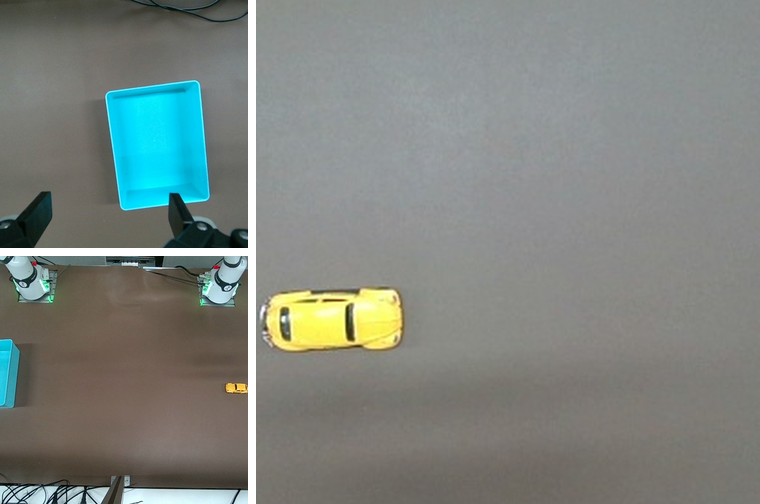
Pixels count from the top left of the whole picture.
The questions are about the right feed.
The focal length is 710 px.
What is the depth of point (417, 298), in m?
0.565
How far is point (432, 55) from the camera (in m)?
0.537
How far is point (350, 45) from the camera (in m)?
0.536
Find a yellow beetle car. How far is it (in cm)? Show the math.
Position in the image: (333, 318)
Endpoints: (262, 321), (402, 318)
Size in pixels = √((402 - 262)² + (321 - 318)²) = 140 px
Actual size ≈ 10.8 cm
Distance from the camera = focal length · actual size / size in pixels = 710 · 10.8 / 140 = 54.8 cm
